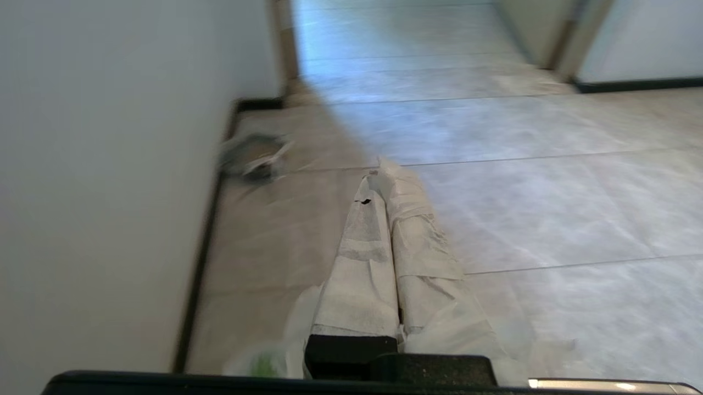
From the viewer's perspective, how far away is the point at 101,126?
0.544 metres

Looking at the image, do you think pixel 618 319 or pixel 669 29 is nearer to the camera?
pixel 618 319

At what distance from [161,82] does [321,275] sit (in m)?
0.564

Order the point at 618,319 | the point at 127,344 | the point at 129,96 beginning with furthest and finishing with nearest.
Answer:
the point at 618,319 > the point at 129,96 > the point at 127,344

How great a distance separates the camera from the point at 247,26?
3.777ft

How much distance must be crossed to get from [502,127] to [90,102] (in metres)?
1.220

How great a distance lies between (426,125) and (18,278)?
116.9cm

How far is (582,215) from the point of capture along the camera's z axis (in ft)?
3.333

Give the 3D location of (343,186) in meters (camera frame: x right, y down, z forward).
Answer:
(-0.021, -0.048, 1.094)

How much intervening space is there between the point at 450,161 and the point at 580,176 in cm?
40.7

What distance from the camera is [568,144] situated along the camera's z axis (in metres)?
1.228

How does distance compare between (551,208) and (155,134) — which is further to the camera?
(551,208)

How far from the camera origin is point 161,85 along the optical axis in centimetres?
74.8

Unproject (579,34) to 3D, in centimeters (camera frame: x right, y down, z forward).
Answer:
(89.8, -65.6, 137.8)

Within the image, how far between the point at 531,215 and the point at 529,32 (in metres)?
1.102

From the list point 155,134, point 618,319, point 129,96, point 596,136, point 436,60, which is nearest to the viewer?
point 129,96

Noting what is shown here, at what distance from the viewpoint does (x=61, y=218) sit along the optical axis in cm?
45.4

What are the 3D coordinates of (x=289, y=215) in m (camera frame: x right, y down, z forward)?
(-0.173, 0.040, 1.016)

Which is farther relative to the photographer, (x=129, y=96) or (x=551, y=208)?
(x=551, y=208)

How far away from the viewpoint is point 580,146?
47.99 inches

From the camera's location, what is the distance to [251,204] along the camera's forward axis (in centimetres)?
104.6

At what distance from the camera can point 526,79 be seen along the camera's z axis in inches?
59.51

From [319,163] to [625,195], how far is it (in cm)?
94.9
